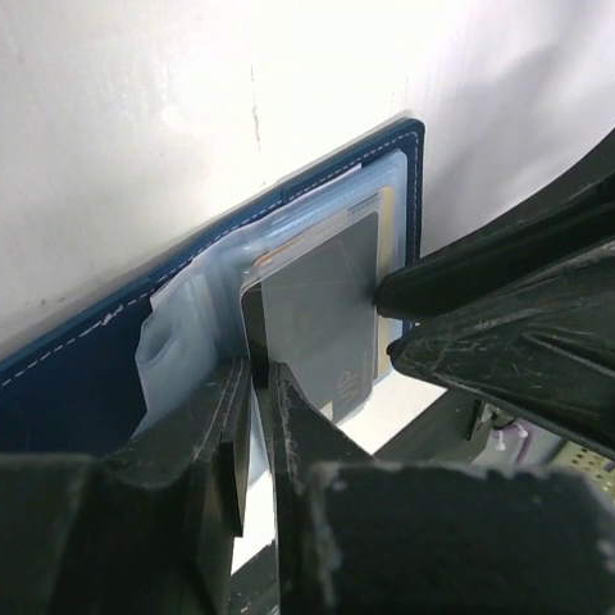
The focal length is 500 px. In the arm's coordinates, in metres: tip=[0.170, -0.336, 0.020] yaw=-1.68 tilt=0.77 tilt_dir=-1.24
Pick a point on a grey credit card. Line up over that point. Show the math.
Grey credit card: at (323, 309)
Spot straight below the gripper: (261, 366)
Gap right in the picture ≈ 0.026 m
Gap up in the picture ≈ 0.009 m
Picture right, in the arm's axes = (cos(yaw), sin(yaw)) = (cos(-1.68), sin(-1.68)) = (-0.109, -0.994)
Picture up, in the arm's axes = (-sin(yaw), cos(yaw)) = (0.994, -0.109)
Move = gap right × picture right + gap up × picture up = 0.026 × (-0.109, -0.994) + 0.009 × (0.994, -0.109) = (0.006, -0.027) m
New position = tip + move = (0.170, -0.336) + (0.006, -0.027) = (0.176, -0.363) m
Distance to move = √(0.006² + (-0.027)²) = 0.028 m
Lined up to begin with (within 0.02 m)? 0.028 ≥ 0.02, so no
